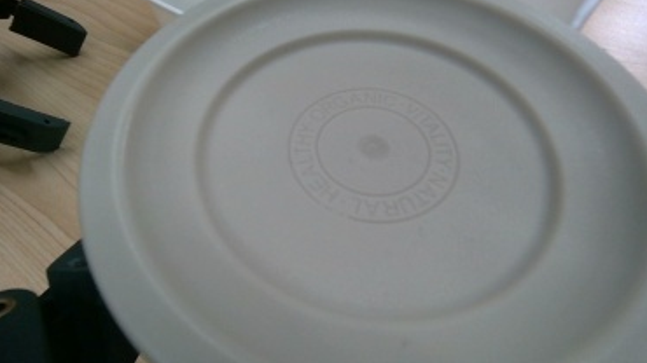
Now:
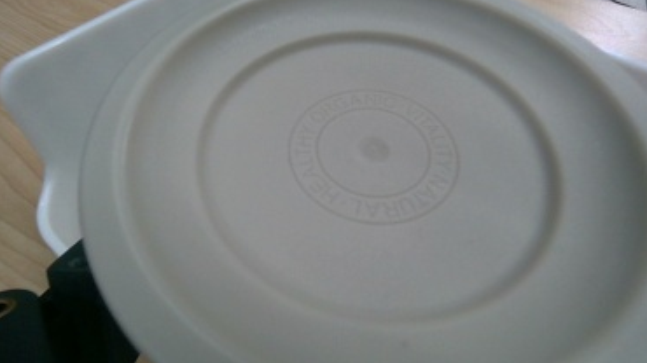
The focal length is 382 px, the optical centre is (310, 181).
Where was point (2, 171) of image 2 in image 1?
[99, 20]
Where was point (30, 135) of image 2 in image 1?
out of view
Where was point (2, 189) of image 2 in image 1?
[100, 28]
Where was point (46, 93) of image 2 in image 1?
out of view
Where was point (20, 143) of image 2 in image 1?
[108, 6]
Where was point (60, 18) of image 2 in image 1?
out of view
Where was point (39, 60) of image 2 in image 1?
out of view
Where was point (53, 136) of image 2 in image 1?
out of view
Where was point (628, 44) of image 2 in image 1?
out of view
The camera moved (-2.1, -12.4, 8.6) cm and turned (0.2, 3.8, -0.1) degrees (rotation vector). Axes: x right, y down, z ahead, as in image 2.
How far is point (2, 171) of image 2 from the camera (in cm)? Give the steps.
Same point in image 1: (99, 20)
Lens distortion: small
Corrected for the turn = (99, 20) rotated by (-0.2, -3.8, 0.1) degrees = (65, 15)
Parallax in y = 15 - 171 = -156 px
Pixels from centre = 15 - 181 = -166 px
Depth = (focal length * move down - pixels from centre * move ahead) / parallax = (382 * (-12.4) - (-166) * 8.6) / (-156) = (-4736.8 - (-1427.6)) / (-156) = -3309.2 / (-156) = 21.2 cm
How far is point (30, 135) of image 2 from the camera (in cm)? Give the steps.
Same point in image 1: out of view, so can't triangulate
Depth ~ 12.6 cm
